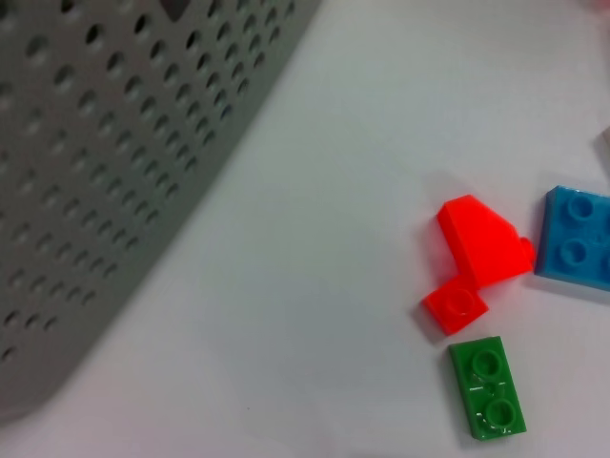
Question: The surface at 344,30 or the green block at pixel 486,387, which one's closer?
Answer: green block at pixel 486,387

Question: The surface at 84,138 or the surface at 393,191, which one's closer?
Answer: surface at 84,138

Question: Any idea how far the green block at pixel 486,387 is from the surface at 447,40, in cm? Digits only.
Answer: 13.2

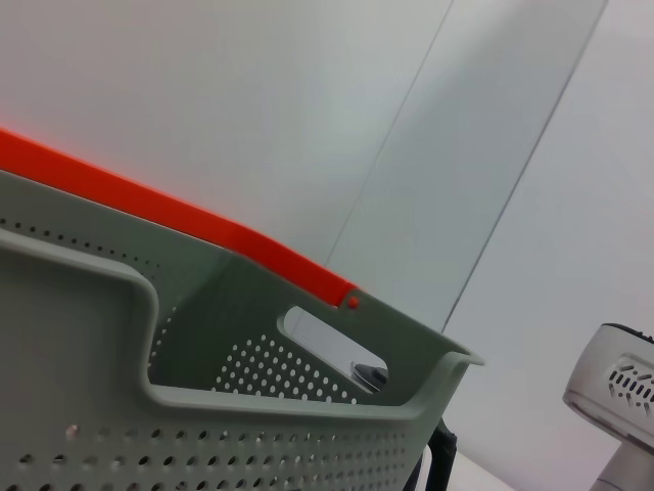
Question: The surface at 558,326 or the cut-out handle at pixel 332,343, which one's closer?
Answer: cut-out handle at pixel 332,343

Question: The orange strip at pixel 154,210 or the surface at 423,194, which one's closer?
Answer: orange strip at pixel 154,210

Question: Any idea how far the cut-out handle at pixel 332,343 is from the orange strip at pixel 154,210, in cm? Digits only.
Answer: 33.7

